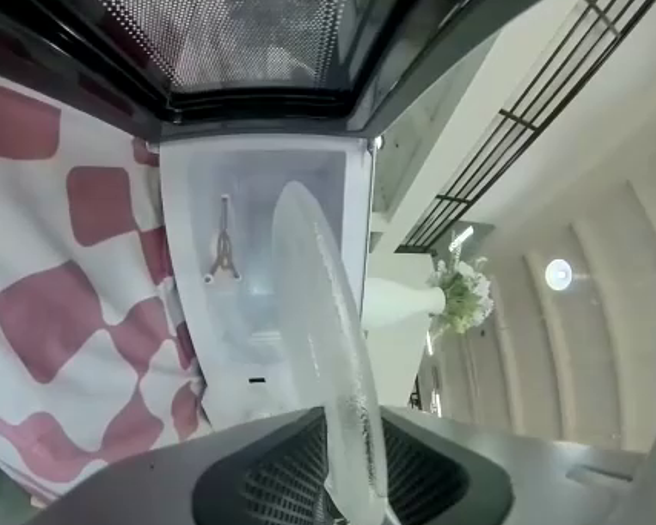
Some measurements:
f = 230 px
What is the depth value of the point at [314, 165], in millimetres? 256 mm
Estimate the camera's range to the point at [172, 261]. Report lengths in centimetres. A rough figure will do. 26 cm
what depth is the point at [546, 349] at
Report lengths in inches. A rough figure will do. 117 in
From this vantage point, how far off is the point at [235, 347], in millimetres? 322 mm
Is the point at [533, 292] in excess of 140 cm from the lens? yes
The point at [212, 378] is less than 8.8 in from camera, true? no
